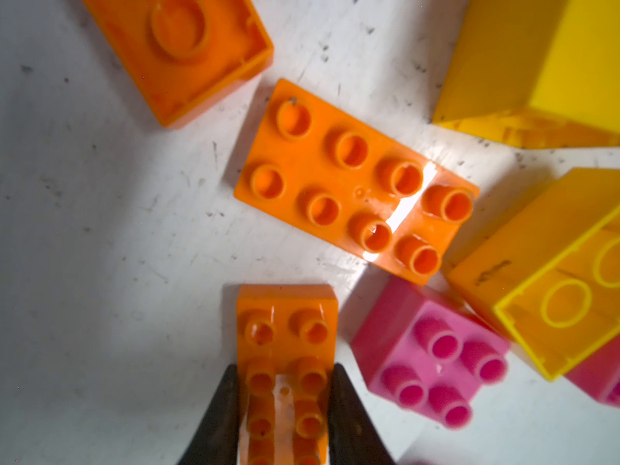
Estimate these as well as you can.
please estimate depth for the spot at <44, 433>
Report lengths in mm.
It's roughly 90 millimetres from the lens.
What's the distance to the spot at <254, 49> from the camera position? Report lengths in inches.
Somewhere near 2.4 inches.
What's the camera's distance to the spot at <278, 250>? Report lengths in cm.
8.5 centimetres or so.
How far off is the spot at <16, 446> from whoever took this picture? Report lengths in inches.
The camera is 3.5 inches from the spot at <16, 446>.
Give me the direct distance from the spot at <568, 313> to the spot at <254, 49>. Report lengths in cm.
Looks like 10.6 centimetres.
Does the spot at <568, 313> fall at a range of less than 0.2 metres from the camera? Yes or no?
yes
